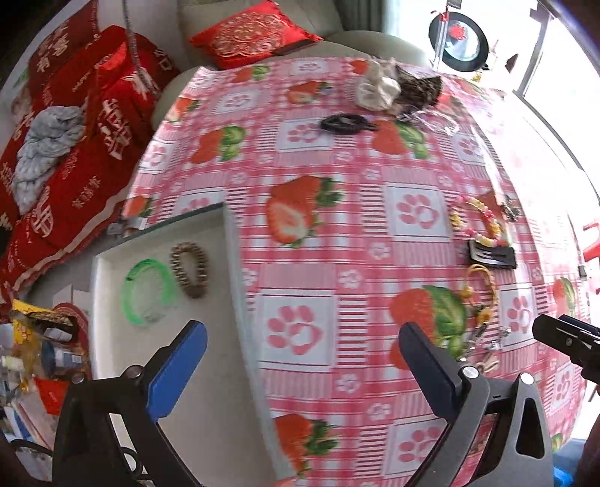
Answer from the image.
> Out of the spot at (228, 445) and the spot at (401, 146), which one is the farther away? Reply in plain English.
It would be the spot at (401, 146).
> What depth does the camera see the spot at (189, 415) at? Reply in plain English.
It's roughly 16.9 centimeters from the lens.
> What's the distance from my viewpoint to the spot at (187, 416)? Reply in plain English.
I'd estimate 16.9 centimeters.
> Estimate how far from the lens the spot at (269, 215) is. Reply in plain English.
24.1 centimeters.
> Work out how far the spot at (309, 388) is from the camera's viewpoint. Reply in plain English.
17.8 centimeters, roughly.
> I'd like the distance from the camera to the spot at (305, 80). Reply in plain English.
34.4 centimeters from the camera.
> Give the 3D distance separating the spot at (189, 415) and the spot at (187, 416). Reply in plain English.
It comes to 0.3 centimeters.
